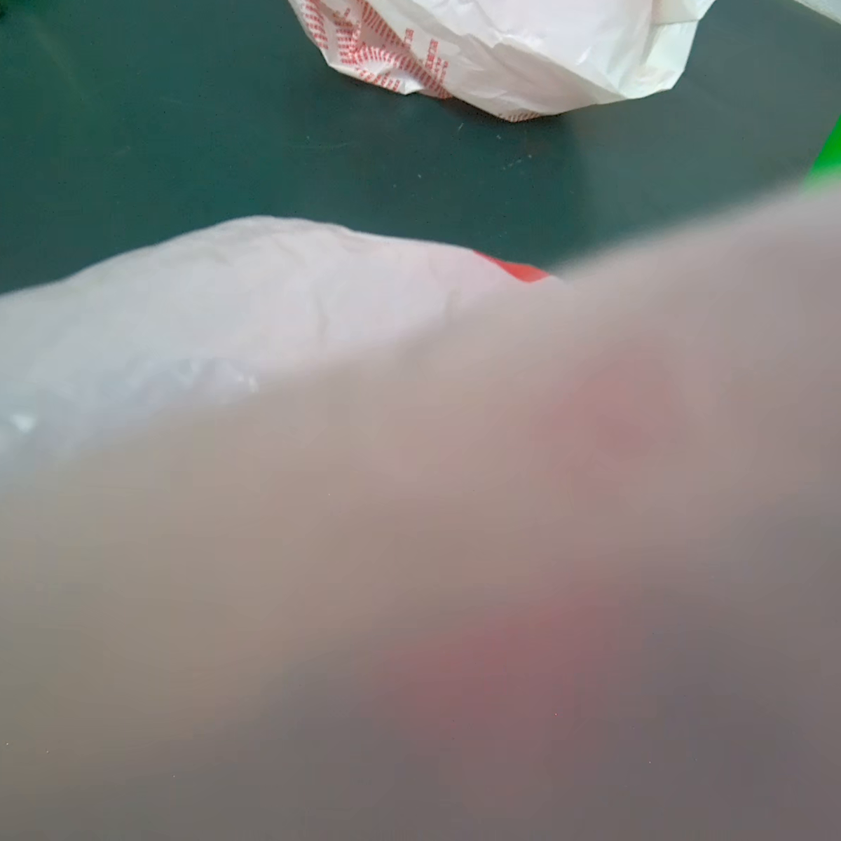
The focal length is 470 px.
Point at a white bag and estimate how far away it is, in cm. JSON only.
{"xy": [531, 59], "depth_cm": 23.0}
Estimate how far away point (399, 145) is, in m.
0.263
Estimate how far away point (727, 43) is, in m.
0.351
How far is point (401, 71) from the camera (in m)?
0.268
